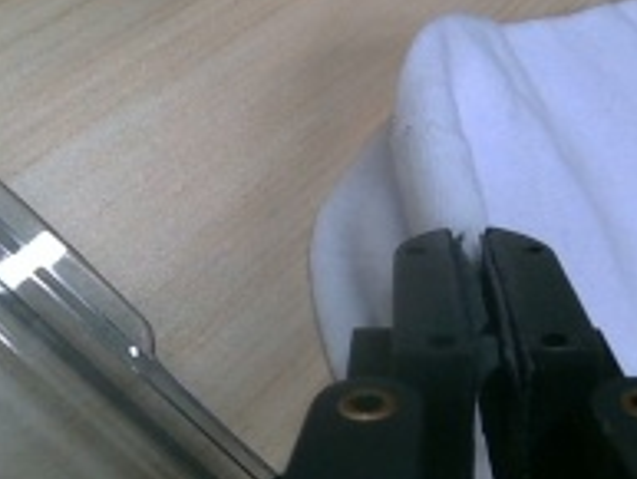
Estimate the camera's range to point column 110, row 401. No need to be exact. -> ~105mm.
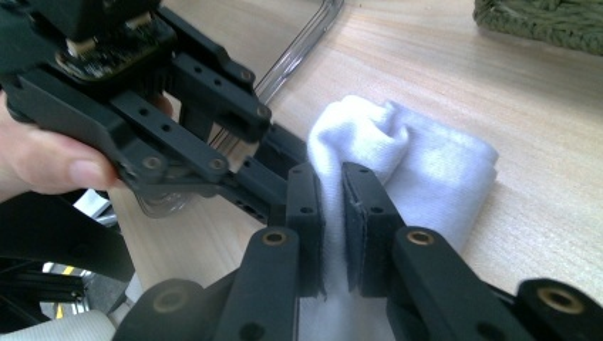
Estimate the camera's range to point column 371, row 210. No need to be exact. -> ~75mm.
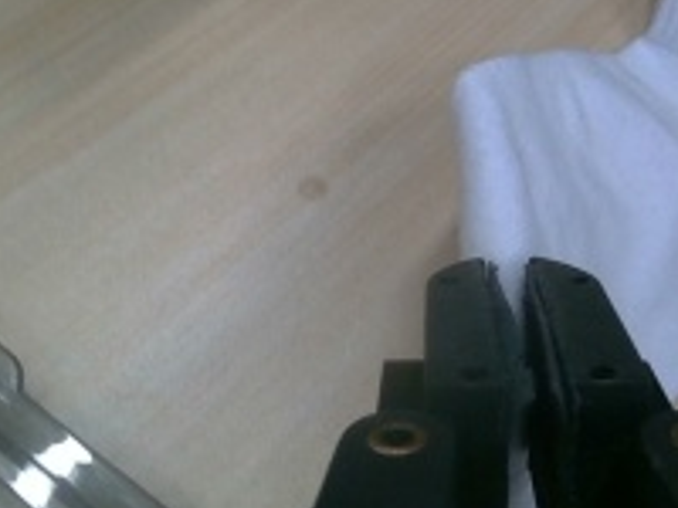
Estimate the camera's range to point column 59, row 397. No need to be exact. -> ~133mm.
